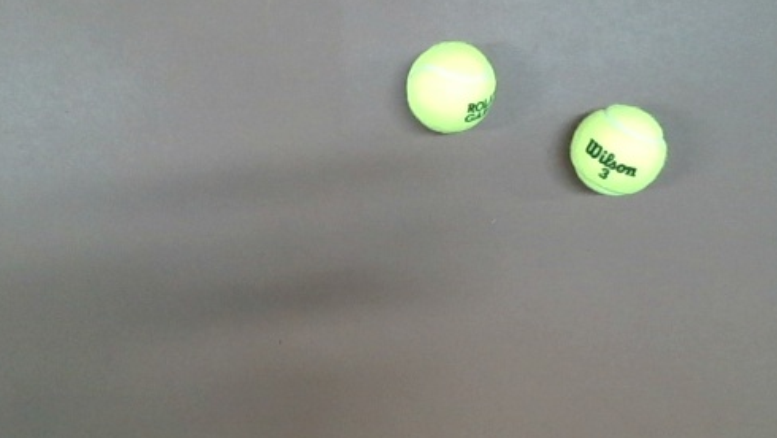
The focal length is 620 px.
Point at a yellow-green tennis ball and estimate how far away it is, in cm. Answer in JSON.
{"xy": [449, 84], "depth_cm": 43.9}
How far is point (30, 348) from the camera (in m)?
0.597
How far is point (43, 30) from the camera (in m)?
0.517
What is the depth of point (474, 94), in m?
0.443
